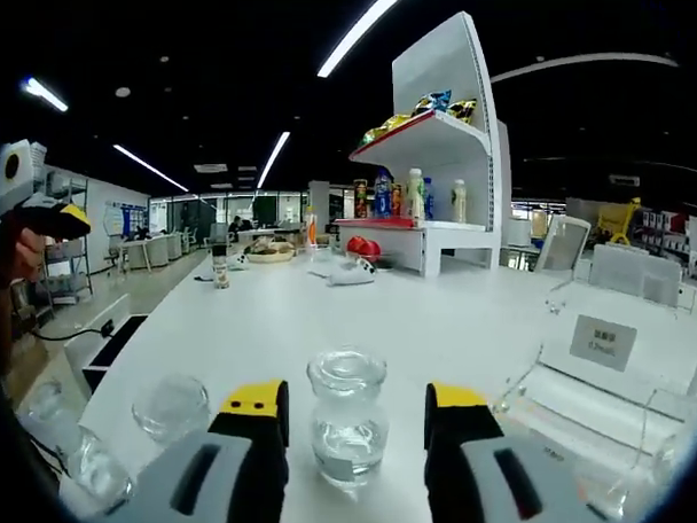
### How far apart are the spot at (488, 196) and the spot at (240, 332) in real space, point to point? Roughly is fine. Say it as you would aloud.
Ninety centimetres

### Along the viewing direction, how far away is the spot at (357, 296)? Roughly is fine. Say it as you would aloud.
Fifty-two centimetres

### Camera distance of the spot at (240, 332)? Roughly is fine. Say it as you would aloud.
Thirty-three centimetres

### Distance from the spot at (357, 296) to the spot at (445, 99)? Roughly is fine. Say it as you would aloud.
Seventy-nine centimetres

